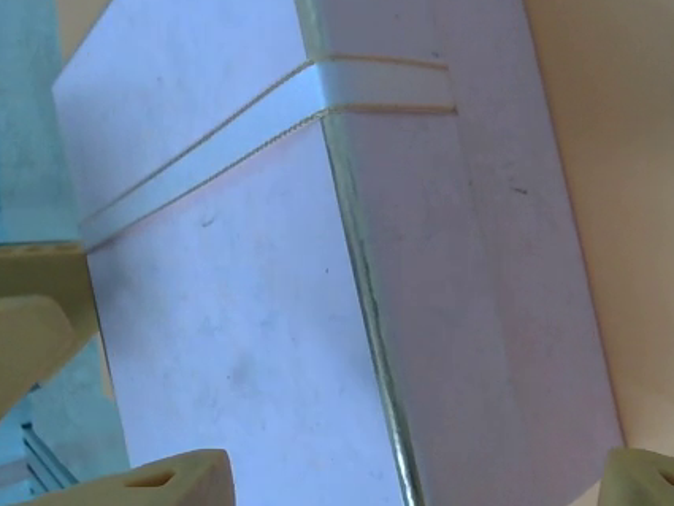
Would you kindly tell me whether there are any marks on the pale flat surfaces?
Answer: Yes, there are a few small dark marks and scuffs on them.
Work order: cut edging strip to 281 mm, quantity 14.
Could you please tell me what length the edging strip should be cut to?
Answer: 281 mm
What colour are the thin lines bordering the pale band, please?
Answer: Tan or light brown
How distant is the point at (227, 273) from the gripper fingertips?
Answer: 7.0 cm.
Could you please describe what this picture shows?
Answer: A close-up, tilted view of a large, pale, scuffed object with two flat faces meeting at a shiny edge, crossed by a light band with tan borders, with parts of a gripper at the edges of the frame.
